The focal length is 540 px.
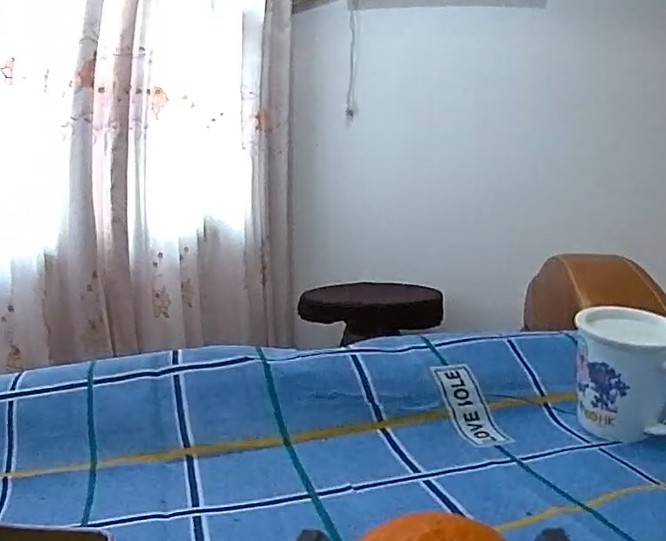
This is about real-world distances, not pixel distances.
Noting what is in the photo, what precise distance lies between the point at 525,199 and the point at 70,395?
2357mm

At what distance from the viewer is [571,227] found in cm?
237.8

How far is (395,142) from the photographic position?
8.492ft

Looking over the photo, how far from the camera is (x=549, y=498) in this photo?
0.30 metres

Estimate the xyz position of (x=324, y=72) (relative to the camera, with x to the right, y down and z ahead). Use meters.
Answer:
(-0.076, -1.030, 2.647)

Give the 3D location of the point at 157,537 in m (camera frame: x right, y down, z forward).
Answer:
(-0.110, 0.149, 0.277)

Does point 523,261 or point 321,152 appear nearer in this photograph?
point 523,261

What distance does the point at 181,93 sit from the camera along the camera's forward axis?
183.9 cm

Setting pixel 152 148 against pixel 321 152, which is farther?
pixel 321 152

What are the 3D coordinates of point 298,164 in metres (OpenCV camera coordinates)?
(-0.187, -0.548, 2.722)

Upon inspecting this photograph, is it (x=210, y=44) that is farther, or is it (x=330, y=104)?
(x=330, y=104)

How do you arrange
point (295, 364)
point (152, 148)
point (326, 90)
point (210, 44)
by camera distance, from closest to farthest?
point (295, 364)
point (152, 148)
point (210, 44)
point (326, 90)

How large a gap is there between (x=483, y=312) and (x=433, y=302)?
0.52 metres

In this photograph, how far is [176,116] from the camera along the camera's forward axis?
6.018 ft

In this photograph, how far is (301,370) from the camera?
0.44 m

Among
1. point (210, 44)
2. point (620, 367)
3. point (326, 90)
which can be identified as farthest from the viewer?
point (326, 90)

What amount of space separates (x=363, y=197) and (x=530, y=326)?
3.549 feet

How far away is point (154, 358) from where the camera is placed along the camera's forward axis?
0.45 m

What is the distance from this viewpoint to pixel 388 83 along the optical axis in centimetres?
257.0

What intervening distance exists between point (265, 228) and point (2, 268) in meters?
1.40

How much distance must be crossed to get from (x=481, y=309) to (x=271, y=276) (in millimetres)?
1013

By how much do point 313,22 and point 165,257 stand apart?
1577 millimetres

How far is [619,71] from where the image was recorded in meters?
2.24
